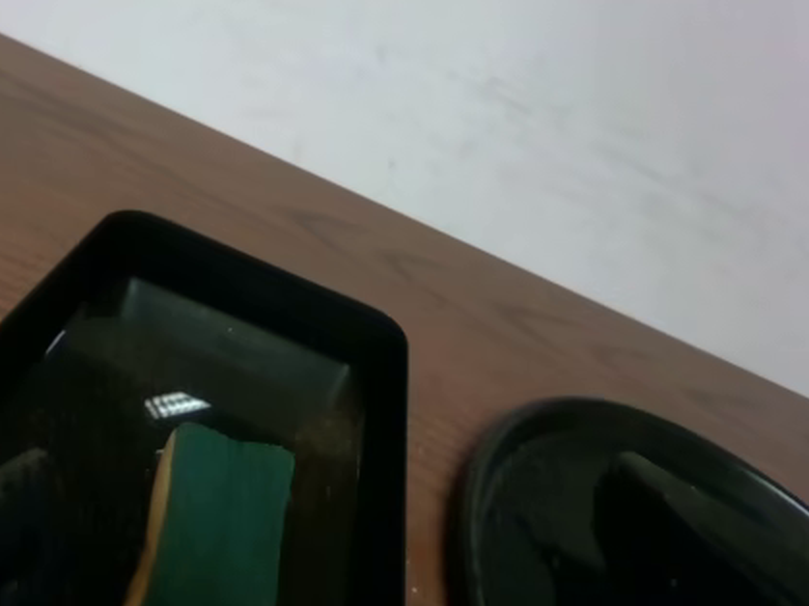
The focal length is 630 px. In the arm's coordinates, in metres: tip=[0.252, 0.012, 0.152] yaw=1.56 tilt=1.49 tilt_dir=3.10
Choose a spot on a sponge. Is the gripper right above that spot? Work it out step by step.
Sponge: pixel (207, 568)
Going straight down, the gripper lands: below the image
Gap right in the image ≈ 0.012 m
Gap up in the image ≈ 0.069 m
Image right, in the arm's axes = (cos(yaw), sin(yaw)) = (cos(1.56), sin(1.56)) = (0.011, 1.000)
Image up, in the arm's axes = (-sin(yaw), cos(yaw)) = (-1.000, 0.011)
Move = gap right * image right + gap up * image up = 0.012 * (0.011, 1.000) + 0.069 * (-1.000, 0.011) = (-0.069, 0.013) m
Goal = tip + move = (0.252, 0.012) + (-0.069, 0.013) = (0.183, 0.025) m
Distance to move = sqrt((-0.069)^2 + 0.013^2) = 0.070 m
Lined up (within 0.02 m)? 0.070 >= 0.02, so no
